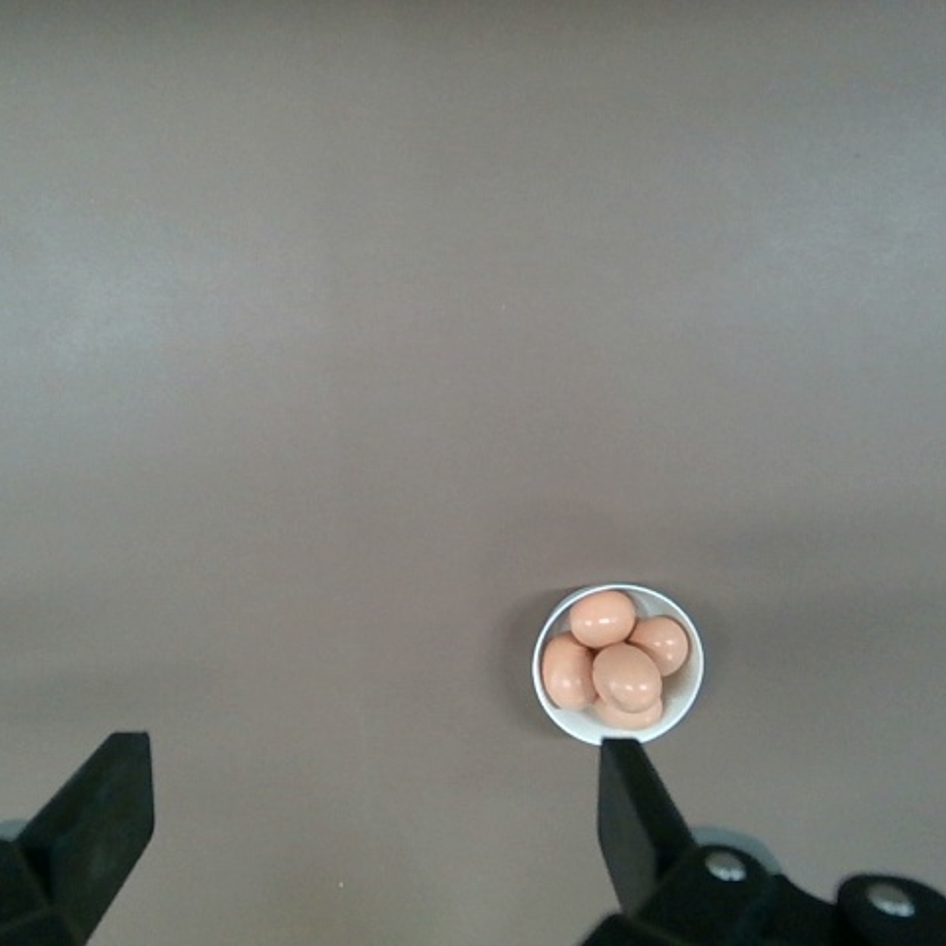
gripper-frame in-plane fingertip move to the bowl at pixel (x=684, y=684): right: 19 cm, then down: 13 cm
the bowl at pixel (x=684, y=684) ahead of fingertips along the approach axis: 35 cm
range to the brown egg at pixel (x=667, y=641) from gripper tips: 41 cm
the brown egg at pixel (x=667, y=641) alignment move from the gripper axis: right: 18 cm, then down: 10 cm
